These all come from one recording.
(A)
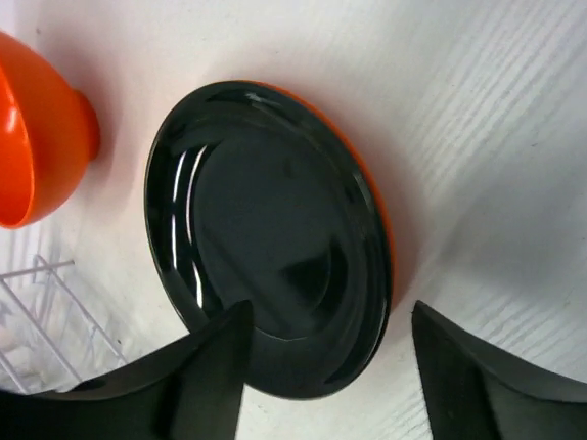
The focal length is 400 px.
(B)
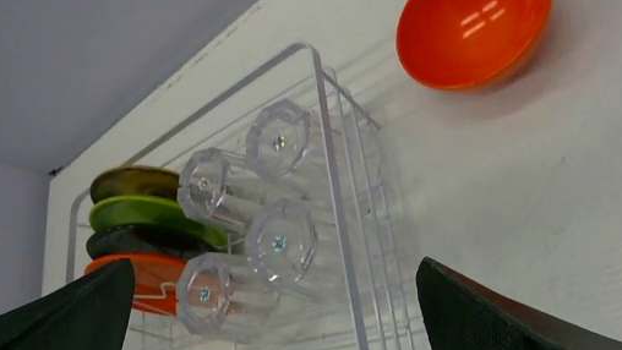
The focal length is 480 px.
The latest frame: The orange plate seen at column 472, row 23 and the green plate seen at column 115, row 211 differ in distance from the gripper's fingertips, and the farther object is the green plate.
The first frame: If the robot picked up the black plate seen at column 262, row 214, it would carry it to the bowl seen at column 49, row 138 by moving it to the left in the frame.
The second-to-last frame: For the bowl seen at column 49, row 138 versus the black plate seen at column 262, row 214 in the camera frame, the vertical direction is up.
